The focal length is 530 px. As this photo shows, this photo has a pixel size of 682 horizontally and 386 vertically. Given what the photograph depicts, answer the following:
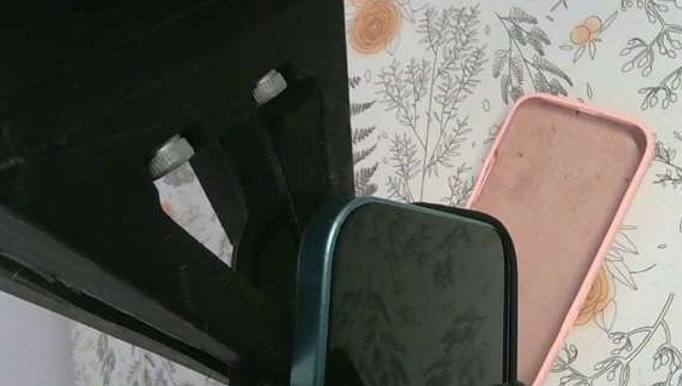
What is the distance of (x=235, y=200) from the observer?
113 millimetres

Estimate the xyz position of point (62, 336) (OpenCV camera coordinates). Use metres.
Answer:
(-0.262, 0.136, 0.503)

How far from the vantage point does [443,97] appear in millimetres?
322

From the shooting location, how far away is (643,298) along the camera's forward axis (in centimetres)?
23.7

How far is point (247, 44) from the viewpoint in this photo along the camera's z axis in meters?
0.079

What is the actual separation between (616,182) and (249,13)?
22.9 cm

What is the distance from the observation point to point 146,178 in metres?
0.068

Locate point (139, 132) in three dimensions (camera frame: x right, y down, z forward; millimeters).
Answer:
(-25, -7, 67)

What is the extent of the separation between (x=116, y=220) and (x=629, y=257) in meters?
0.247

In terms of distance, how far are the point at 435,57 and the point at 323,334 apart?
27.4cm

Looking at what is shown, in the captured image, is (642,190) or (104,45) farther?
(642,190)

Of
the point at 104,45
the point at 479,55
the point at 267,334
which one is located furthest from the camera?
the point at 479,55

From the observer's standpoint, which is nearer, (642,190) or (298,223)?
(298,223)

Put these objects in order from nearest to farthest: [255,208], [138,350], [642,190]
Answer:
[255,208] → [642,190] → [138,350]

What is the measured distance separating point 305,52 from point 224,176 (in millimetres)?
36

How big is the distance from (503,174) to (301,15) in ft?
0.729

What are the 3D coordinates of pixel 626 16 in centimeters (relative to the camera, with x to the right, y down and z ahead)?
(15.0, -9.2, 26.8)

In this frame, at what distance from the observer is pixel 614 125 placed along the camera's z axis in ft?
0.846

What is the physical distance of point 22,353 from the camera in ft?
1.540

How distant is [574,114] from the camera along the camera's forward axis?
0.270 meters

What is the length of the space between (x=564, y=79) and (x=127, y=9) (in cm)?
26.2

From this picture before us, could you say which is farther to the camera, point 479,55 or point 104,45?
point 479,55

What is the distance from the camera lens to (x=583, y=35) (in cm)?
27.9
